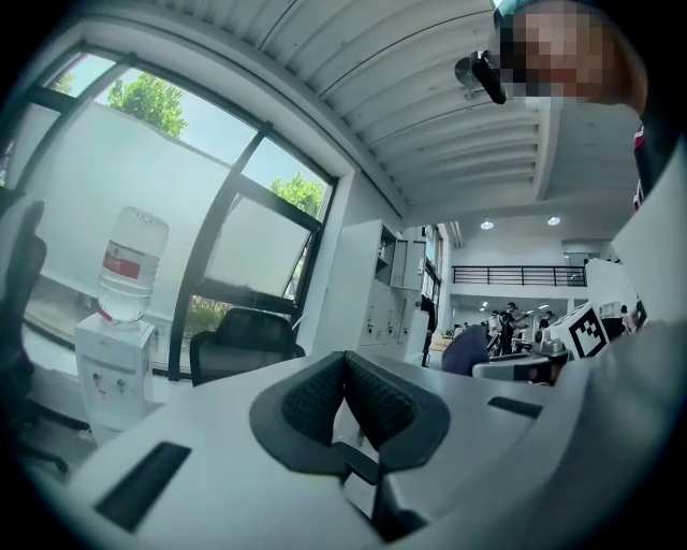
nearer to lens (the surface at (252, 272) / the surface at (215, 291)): the surface at (215, 291)
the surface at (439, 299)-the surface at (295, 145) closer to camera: the surface at (295, 145)
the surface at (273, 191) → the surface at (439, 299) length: 6.83 metres
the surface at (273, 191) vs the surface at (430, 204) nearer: the surface at (273, 191)
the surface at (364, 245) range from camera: 1.27 metres
